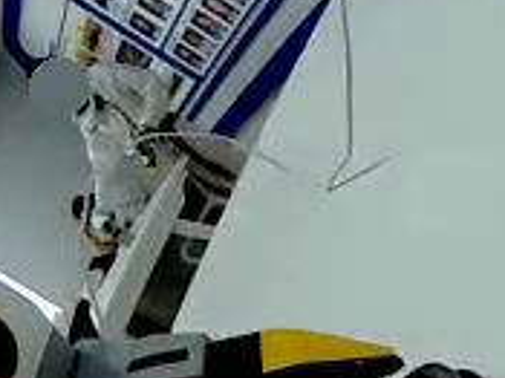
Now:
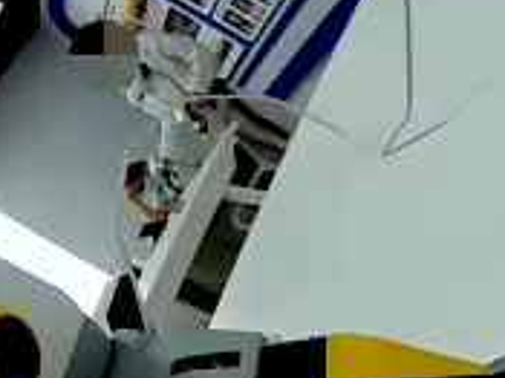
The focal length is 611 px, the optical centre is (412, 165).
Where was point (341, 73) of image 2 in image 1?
[288, 112]
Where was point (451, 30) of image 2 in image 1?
[391, 74]
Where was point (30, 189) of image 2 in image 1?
out of view
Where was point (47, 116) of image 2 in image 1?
out of view
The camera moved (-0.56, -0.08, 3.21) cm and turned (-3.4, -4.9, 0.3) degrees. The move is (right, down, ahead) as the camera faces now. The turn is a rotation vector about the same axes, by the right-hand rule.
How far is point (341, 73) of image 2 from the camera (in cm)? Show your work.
In image 1: (288, 112)
Lens distortion: small
Corrected for the turn = (288, 112) rotated by (3.4, 4.9, -0.3) degrees = (341, 77)
Parallax in y = 77 − 73 = 4 px, too small to triangulate
Depth ≈ 74.7 cm
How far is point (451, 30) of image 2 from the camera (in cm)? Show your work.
In image 1: (391, 74)
Lens distortion: small
Corrected for the turn = (391, 74) rotated by (3.4, 4.9, -0.3) degrees = (443, 36)
Parallax in x = 443 − 451 = -8 px, too small to triangulate
Depth ≈ 45.0 cm
